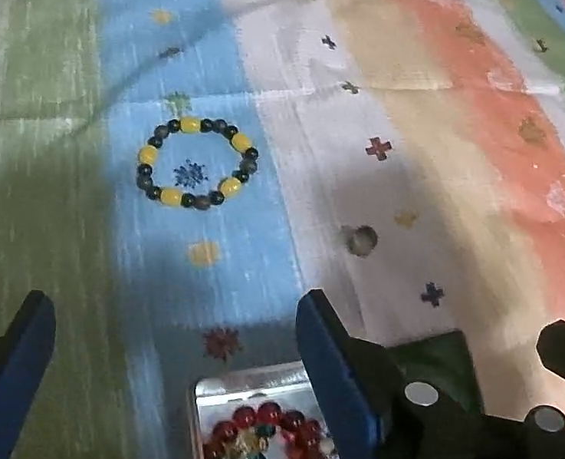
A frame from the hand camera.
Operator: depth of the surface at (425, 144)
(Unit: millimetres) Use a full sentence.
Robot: Looking through the camera, the surface at (425, 144) is about 364 mm away.
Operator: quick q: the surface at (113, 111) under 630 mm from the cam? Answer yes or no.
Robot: Yes.
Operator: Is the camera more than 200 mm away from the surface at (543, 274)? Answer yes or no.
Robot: Yes.
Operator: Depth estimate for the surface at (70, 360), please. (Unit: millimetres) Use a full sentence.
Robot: As far as I can tell, the surface at (70, 360) is 233 mm from the camera.
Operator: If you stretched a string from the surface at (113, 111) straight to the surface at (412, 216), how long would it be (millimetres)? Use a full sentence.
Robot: A string stretched from the surface at (113, 111) to the surface at (412, 216) would measure 228 mm.
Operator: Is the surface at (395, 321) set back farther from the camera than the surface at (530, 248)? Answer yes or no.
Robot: No.
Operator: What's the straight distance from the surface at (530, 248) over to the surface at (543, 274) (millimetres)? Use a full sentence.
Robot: As the crow flies, the surface at (530, 248) to the surface at (543, 274) is 24 mm.
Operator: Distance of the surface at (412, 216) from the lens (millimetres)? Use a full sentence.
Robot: From where the picture was taken, the surface at (412, 216) is about 330 mm away.
